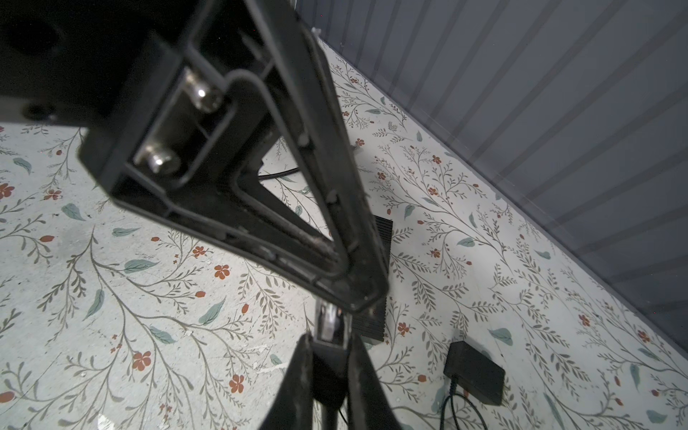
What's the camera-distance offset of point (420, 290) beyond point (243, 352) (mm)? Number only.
70
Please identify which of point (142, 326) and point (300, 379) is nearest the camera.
point (300, 379)
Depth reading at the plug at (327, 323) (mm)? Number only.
82
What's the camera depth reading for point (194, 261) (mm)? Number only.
273
